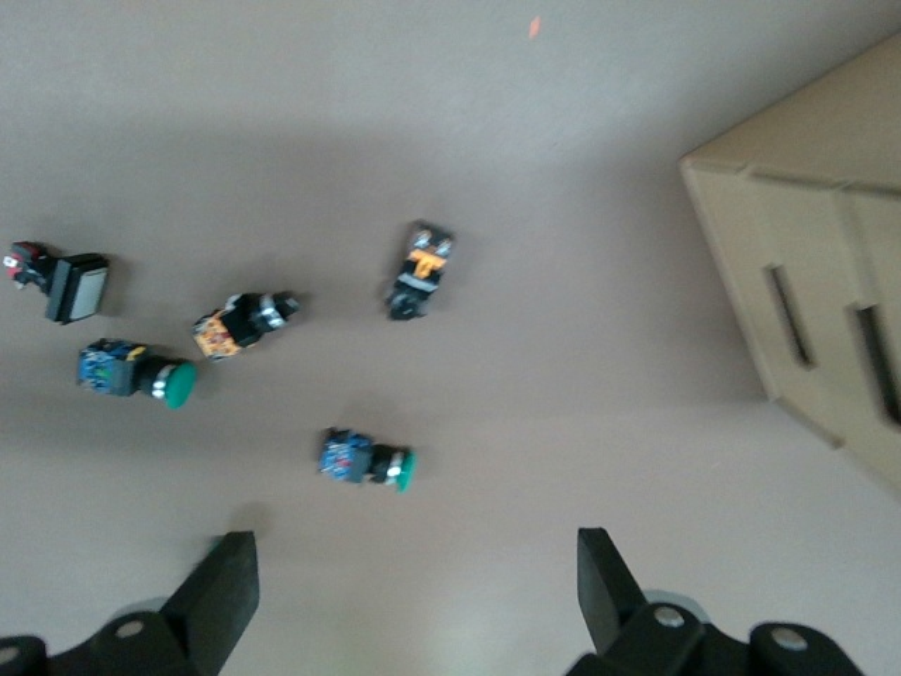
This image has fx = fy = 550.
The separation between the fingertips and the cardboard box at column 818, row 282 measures 0.29 metres.
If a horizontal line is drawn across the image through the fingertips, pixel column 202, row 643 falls below it.
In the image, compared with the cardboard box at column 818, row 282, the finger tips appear lower.
